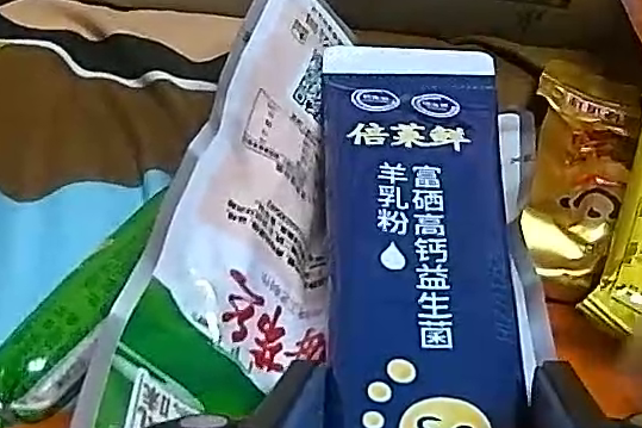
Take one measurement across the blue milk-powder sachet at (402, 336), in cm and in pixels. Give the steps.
Real span ≈ 3.5 cm
Opposite edges: (330, 336), (518, 336)
Span in pixels = 518 - 330 = 188 px
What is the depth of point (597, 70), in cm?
27.7
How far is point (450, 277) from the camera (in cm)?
17.0
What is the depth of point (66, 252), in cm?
18.1
